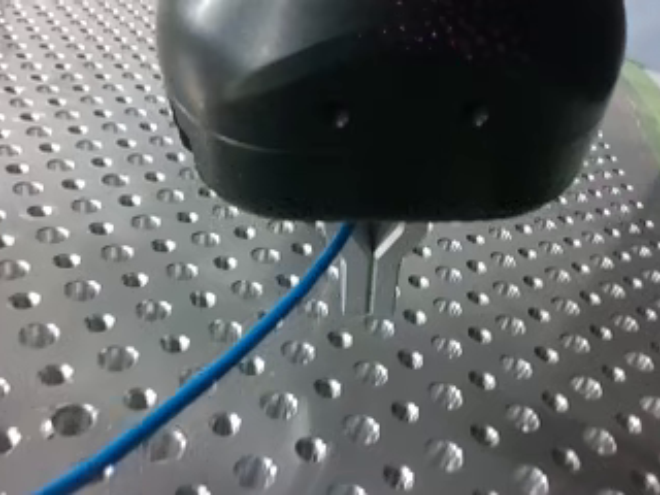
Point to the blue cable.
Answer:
[219,366]

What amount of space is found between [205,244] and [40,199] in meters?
0.054

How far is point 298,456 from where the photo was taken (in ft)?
0.442

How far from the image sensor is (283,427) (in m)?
0.141

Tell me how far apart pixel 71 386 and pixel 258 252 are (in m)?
0.078

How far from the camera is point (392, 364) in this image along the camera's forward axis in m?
0.167

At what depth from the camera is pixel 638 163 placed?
1.172ft

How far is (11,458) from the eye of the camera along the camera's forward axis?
0.120 meters

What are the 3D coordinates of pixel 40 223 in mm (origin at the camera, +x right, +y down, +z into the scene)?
(-87, -7, 189)

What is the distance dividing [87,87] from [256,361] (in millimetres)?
188

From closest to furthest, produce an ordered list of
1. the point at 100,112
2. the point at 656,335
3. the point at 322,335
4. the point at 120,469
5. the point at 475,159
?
the point at 475,159, the point at 120,469, the point at 322,335, the point at 656,335, the point at 100,112

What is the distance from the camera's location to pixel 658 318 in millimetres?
217

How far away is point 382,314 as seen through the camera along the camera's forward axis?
184mm

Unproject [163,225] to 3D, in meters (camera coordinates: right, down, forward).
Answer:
(-0.054, -0.007, 0.202)

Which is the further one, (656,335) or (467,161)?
(656,335)

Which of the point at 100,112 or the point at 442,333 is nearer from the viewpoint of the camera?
the point at 442,333

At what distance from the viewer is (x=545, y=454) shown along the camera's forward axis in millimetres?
151

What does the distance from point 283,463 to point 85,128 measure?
0.174 metres
